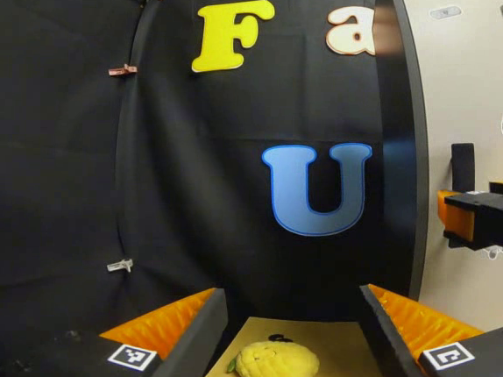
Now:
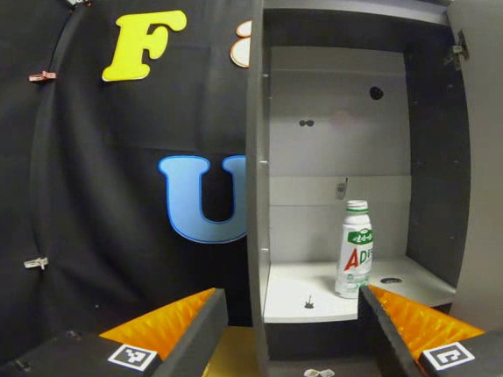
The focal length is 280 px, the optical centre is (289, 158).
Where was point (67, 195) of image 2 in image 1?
[156, 192]
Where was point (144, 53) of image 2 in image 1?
[234, 42]
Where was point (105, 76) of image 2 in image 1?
[195, 67]
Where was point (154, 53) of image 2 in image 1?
[246, 43]
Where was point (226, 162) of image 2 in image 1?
[333, 150]
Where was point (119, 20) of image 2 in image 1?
[201, 11]
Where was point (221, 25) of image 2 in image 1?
[310, 14]
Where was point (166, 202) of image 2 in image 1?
[270, 195]
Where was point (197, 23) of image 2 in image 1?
[286, 11]
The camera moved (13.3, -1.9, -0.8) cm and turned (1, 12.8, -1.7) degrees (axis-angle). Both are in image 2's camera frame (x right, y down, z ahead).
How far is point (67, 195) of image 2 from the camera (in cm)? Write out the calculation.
Same point in image 1: (156, 192)
Lens distortion: too large to triangulate
Depth by eye ~ 67.5 cm
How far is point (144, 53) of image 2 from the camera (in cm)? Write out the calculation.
Same point in image 1: (234, 42)
Lens distortion: too large to triangulate
Depth by eye ~ 76.5 cm
